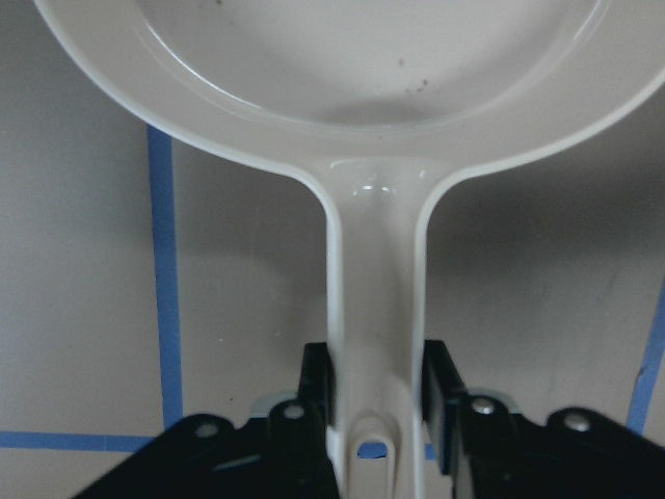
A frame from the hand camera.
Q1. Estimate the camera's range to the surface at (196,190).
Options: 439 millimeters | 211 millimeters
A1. 211 millimeters

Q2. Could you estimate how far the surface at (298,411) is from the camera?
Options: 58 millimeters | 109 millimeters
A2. 109 millimeters

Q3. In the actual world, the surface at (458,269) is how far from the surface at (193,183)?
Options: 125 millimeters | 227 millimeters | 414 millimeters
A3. 125 millimeters

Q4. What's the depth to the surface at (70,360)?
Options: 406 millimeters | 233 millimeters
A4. 233 millimeters

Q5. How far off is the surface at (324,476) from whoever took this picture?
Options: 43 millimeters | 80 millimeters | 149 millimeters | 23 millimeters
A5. 80 millimeters

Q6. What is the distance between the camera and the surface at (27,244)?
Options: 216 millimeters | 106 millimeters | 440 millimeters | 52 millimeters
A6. 216 millimeters

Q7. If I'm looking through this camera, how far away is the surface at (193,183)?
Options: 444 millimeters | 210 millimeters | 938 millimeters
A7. 210 millimeters

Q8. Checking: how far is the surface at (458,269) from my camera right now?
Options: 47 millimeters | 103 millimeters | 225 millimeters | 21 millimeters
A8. 225 millimeters

